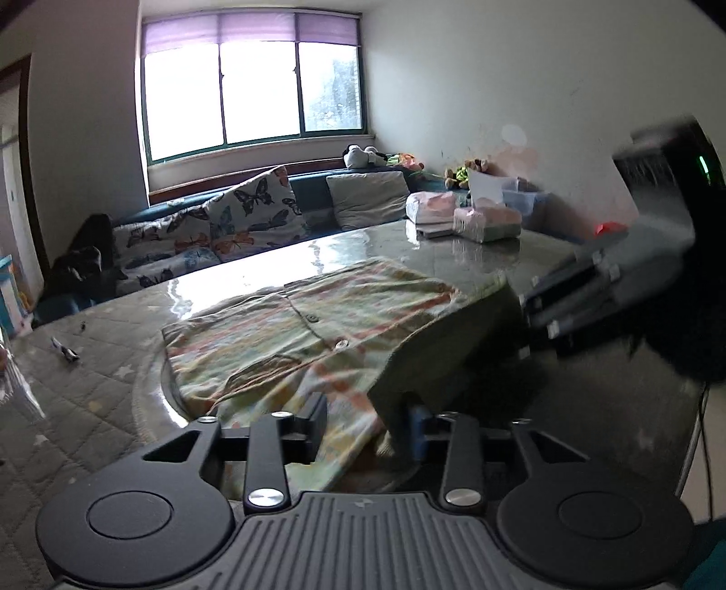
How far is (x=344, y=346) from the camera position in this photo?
298 mm

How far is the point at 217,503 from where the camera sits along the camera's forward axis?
5.5cm

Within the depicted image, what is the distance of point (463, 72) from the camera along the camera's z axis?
191.5 cm

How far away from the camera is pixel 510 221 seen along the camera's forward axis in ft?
2.036

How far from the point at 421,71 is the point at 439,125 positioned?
0.535 meters

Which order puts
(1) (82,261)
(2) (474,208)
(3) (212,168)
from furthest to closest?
(3) (212,168), (1) (82,261), (2) (474,208)

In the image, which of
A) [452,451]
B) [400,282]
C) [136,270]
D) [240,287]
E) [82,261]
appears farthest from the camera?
[136,270]

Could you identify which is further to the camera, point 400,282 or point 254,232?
point 254,232

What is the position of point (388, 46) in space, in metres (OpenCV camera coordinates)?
(0.204, -2.518, 2.360)

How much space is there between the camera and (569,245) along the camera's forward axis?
0.609 meters

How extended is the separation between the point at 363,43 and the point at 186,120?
191.1 centimetres

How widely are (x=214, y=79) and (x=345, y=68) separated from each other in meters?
1.306

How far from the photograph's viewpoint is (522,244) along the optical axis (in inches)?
23.82

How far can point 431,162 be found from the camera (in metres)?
2.541

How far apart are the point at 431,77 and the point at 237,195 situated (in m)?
1.800

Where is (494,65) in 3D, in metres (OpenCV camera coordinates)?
(0.870, -1.719, 1.684)

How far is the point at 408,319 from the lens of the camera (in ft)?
1.089

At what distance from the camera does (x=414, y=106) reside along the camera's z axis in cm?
245.1

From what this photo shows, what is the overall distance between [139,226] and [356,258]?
166.3cm

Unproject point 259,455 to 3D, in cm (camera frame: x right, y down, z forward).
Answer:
(-2.7, 3.4, 7.7)

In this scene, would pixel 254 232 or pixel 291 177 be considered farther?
pixel 291 177

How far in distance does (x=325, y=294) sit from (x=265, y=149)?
8.742 feet

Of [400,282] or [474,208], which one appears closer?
[400,282]
